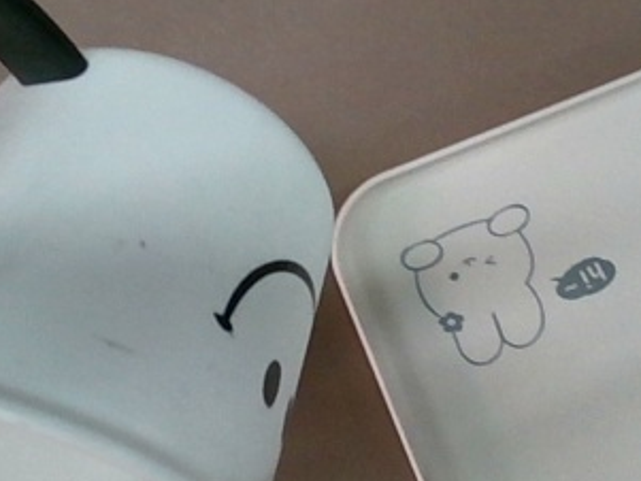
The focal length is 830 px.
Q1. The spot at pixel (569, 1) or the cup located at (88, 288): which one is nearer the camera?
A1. cup located at (88, 288)

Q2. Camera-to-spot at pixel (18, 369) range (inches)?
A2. 4.7

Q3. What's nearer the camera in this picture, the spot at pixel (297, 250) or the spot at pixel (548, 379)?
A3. spot at pixel (297, 250)

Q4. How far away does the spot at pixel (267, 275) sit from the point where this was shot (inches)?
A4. 6.0

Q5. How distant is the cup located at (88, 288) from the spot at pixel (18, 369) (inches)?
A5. 0.7

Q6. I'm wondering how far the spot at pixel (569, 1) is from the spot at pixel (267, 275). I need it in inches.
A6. 10.3

